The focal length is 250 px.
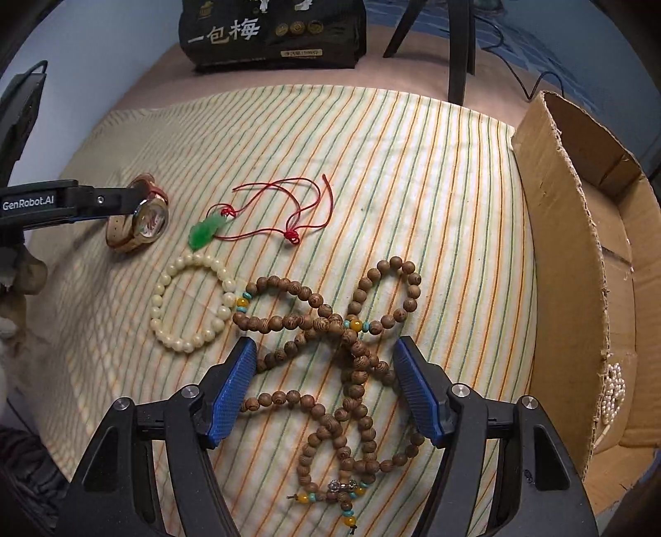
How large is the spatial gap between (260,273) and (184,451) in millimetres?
100

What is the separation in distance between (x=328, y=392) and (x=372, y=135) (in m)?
0.17

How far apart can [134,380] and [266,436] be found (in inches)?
3.85

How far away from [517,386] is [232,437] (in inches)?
6.17

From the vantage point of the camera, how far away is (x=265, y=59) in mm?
210

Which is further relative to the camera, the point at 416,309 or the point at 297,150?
the point at 297,150

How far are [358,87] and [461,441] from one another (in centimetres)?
24.9

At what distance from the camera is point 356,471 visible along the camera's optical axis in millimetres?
95

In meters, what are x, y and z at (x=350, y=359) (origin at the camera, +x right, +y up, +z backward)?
(0.012, -0.040, -0.116)

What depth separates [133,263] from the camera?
0.15m

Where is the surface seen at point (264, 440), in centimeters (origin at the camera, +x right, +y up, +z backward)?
(-3.1, -8.4, -10.7)

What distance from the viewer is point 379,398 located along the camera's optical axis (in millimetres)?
109

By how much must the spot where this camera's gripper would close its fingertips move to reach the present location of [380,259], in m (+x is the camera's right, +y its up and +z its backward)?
(0.028, 0.045, -0.002)

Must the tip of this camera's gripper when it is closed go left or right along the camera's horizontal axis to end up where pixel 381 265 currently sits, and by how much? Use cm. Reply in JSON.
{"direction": "right", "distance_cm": 2.7}

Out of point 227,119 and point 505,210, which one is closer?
point 505,210

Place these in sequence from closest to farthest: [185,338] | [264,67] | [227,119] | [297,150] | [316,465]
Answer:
[316,465], [185,338], [297,150], [227,119], [264,67]

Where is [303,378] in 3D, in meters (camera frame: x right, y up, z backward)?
(-0.011, -0.050, -0.116)

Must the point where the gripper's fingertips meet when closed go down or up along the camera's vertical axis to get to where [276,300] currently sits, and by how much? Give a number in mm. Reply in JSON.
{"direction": "up", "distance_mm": 23}

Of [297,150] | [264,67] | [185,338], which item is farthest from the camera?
[264,67]

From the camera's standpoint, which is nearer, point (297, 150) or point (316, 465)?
point (316, 465)

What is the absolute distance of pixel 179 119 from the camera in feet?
0.65

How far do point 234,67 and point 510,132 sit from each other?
0.32 metres

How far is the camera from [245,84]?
21.1 centimetres

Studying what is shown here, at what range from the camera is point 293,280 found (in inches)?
5.18

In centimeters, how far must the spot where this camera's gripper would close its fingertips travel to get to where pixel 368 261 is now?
4.8

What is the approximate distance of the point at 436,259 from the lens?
0.13m

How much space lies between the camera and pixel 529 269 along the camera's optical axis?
0.390ft
